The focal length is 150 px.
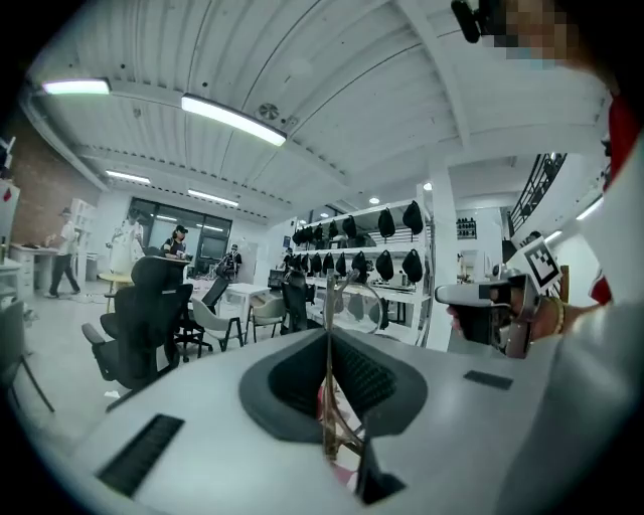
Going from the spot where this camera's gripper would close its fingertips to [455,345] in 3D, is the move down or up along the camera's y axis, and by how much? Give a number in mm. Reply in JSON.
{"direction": "down", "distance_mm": 1241}

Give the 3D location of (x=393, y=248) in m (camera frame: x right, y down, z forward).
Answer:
(0.609, -0.060, 1.280)

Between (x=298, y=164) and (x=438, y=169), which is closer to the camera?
(x=438, y=169)

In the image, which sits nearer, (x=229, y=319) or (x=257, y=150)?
(x=229, y=319)

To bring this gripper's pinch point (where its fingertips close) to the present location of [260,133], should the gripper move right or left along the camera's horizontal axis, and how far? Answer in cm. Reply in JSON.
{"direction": "left", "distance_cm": 70.6}

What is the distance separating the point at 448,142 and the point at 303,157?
1.977 meters

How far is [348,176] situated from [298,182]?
105.3cm

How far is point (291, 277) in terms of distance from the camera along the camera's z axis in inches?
65.05

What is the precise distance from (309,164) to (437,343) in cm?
274.9

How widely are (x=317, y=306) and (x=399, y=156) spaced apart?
2463 millimetres

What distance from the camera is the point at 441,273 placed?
131.8 centimetres

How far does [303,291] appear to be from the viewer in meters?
1.503

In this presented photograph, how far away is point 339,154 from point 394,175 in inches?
34.66

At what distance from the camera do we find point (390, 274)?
1.253m

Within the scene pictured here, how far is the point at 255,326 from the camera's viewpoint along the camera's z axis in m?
1.729

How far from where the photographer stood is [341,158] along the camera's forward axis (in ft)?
6.923

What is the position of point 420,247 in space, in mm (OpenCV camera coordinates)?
(764, -63, 1109)

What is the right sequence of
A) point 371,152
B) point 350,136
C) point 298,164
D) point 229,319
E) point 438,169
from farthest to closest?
point 298,164 > point 371,152 > point 350,136 > point 438,169 > point 229,319

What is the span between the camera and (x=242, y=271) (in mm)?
4265

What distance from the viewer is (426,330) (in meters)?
1.340

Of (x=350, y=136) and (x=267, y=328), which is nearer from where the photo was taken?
(x=350, y=136)

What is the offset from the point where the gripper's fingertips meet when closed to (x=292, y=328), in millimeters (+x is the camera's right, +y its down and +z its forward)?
(-369, 747, 1441)

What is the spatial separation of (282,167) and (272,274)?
361.1cm

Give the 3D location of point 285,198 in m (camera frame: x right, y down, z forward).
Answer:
(-1.023, -1.462, 3.677)

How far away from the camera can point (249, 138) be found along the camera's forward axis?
1742mm

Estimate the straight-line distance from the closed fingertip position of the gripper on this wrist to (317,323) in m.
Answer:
2.103

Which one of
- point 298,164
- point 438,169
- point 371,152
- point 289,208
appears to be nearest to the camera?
point 438,169
